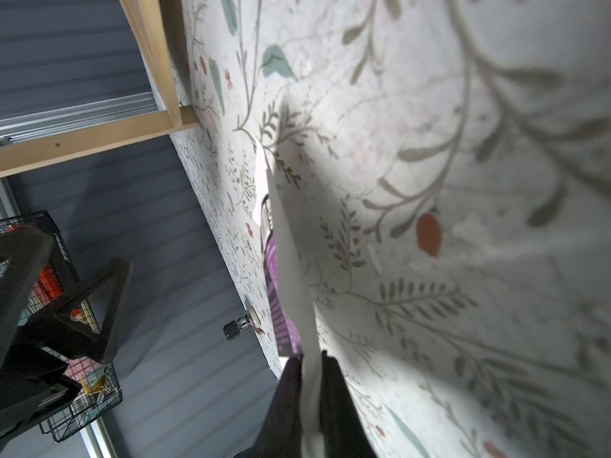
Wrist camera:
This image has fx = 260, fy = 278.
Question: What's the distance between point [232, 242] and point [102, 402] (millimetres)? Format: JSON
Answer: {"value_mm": 381}

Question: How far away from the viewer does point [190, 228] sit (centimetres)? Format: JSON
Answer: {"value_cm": 70.3}

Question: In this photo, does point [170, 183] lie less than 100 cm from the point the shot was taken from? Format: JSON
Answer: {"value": true}

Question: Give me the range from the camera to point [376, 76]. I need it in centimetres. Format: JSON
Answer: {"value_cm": 5.8}

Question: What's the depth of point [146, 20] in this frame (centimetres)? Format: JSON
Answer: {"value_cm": 16.6}

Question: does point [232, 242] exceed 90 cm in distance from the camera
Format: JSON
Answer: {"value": false}

